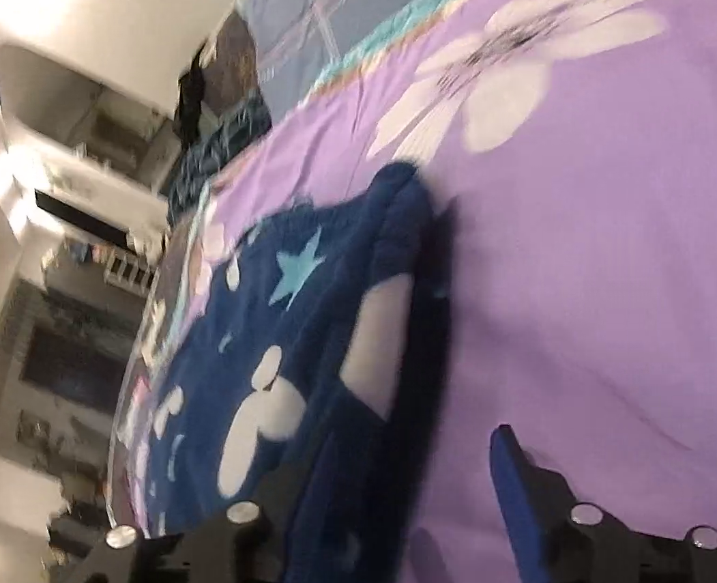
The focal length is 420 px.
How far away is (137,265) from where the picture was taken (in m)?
3.94

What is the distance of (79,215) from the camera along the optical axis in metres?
3.26

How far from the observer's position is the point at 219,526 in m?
0.07

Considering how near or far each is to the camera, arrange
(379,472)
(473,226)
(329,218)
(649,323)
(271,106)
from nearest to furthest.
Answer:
(649,323) < (379,472) < (473,226) < (329,218) < (271,106)

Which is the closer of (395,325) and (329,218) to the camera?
(395,325)

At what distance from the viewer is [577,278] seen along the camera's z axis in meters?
0.12

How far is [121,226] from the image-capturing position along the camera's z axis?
3.30 metres

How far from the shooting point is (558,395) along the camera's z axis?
0.11 meters

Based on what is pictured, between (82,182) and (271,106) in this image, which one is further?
(82,182)

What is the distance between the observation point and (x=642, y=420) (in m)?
0.08

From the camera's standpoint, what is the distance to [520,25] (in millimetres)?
267

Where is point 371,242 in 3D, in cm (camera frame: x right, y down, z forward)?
(0.5, -2.1, 17.6)

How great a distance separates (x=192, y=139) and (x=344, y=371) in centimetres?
173.0

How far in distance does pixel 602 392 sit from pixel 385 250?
0.10m

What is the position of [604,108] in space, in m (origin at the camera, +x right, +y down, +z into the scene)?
(0.096, -0.077, 0.136)

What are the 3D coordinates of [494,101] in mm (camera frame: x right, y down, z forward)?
(69, -103, 199)

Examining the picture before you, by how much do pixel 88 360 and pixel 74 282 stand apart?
846mm

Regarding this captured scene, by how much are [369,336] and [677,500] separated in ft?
0.37

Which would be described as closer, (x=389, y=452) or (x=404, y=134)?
(x=389, y=452)

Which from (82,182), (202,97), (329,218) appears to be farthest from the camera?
(82,182)

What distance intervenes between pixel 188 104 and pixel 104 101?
9.542 feet

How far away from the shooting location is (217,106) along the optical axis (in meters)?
1.37

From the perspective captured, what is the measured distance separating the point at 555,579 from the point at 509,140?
173 millimetres
